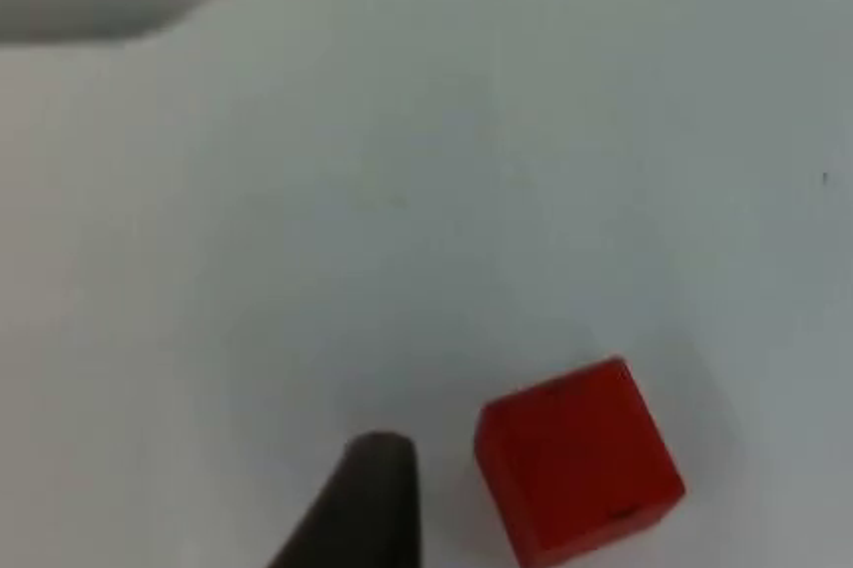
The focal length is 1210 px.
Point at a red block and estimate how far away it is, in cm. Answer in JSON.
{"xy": [578, 461], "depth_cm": 37.9}
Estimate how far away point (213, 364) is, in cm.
43.9
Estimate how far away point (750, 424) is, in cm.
44.2
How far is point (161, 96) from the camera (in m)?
0.50
